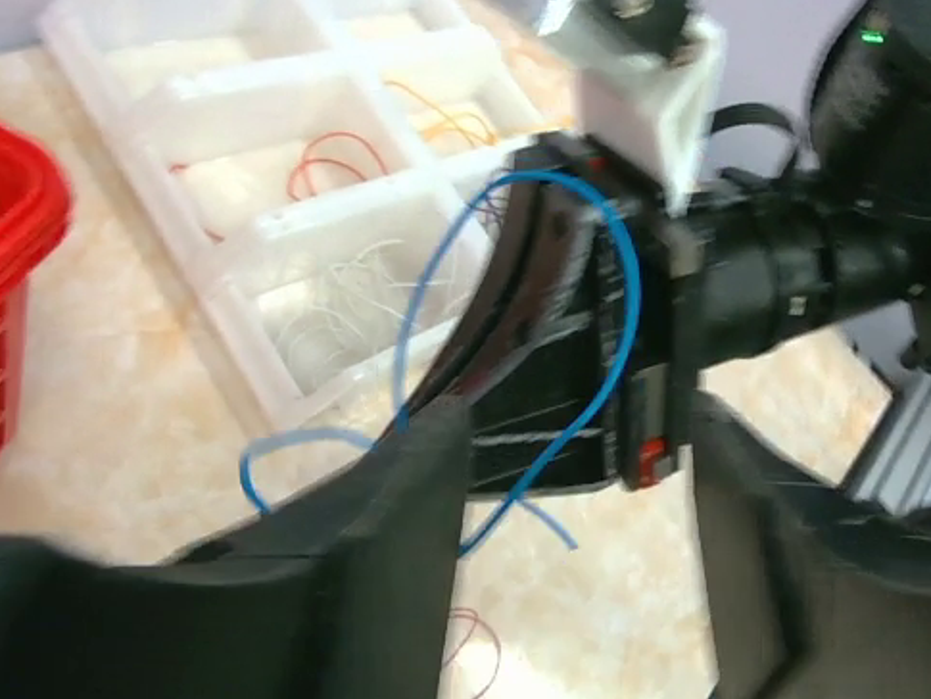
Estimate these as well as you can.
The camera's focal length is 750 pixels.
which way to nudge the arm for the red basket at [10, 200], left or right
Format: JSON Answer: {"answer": "left"}
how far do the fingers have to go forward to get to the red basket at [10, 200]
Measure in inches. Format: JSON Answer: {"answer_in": 5}
